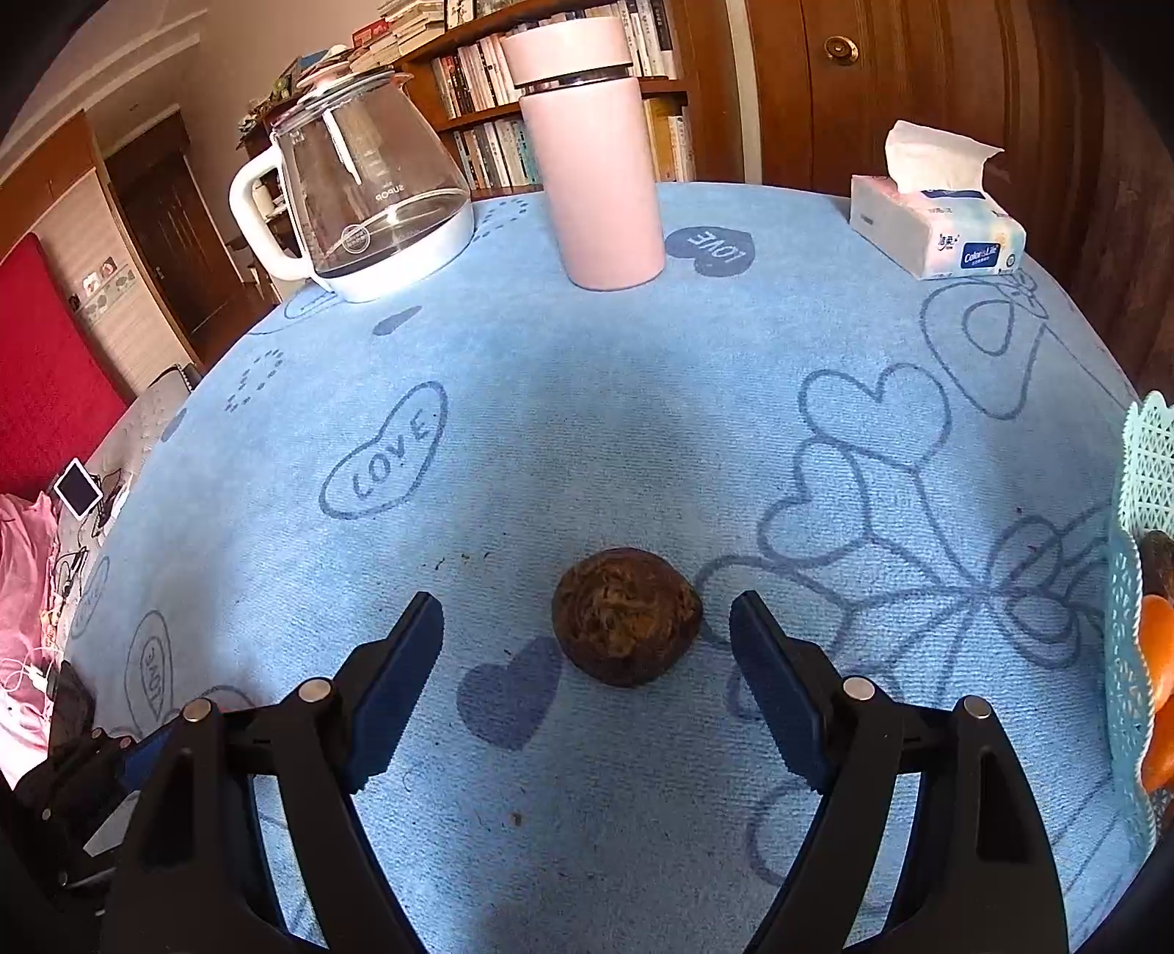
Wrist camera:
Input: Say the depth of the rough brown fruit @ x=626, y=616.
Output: The depth is 11.2 cm.
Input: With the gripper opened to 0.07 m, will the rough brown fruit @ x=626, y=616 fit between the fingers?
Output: Yes
